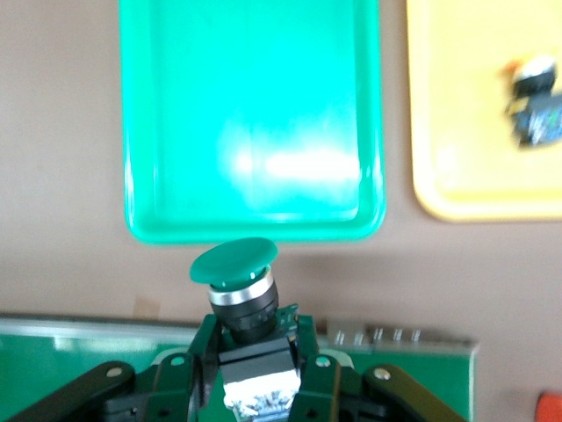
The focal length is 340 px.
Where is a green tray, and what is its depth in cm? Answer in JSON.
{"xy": [141, 132], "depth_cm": 34.5}
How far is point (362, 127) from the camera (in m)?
0.320
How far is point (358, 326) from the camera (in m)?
0.310
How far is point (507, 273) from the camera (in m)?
0.312
